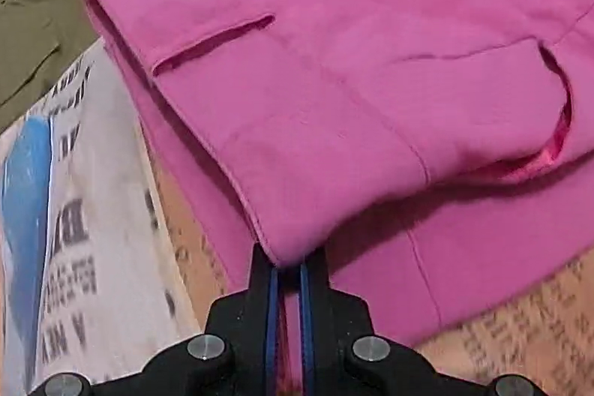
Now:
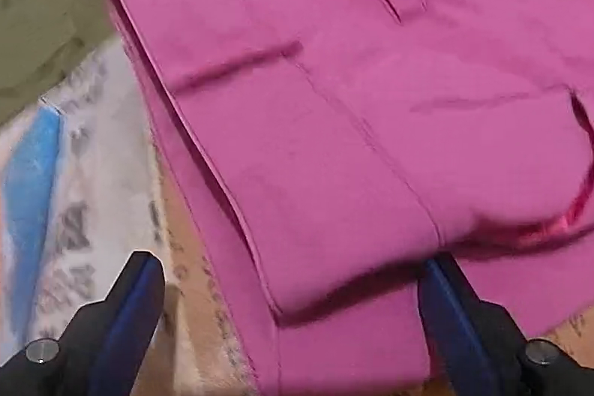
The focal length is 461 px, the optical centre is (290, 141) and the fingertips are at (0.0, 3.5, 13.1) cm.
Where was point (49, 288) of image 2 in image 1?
[54, 286]
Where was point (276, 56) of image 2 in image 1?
[252, 29]
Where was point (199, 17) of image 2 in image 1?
[175, 2]
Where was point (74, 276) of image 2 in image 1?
[76, 270]
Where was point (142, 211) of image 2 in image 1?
[138, 201]
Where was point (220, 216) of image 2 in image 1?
[211, 189]
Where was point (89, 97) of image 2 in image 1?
[77, 101]
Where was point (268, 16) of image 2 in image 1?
out of view
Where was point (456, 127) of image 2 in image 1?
[431, 82]
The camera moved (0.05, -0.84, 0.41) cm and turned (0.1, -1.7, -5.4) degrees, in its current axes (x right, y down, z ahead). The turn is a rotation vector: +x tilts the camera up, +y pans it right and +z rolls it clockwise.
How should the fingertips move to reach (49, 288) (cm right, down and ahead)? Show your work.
Match in image 1: (54, 286)
Lens distortion: too large to triangulate
Estimated depth ~ 13.9 cm
Right of the camera ~ -8.4 cm
Down from the camera ~ 5.1 cm
From the fingertips = (right, down, depth) - fingertips = (-8.4, 5.1, 13.9) - (0.0, 3.5, 13.1) = (-8.4, 1.6, 0.8) cm
Between the fingers? no
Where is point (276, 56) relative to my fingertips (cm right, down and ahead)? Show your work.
Match in image 1: (252, 29)
Lens distortion: too large to triangulate
Estimated depth ~ 15.6 cm
Right of the camera = (x - centre x) * depth / focal length = (276 - 290) * 15.6 / 461 = -0.5 cm
Down from the camera = (y - centre y) * depth / focal length = (56 - 141) * 15.6 / 461 = -2.9 cm
From the fingertips = (right, down, depth) - fingertips = (-0.5, -2.9, 15.6) - (0.0, 3.5, 13.1) = (-0.5, -6.4, 2.5) cm
Between the fingers? no
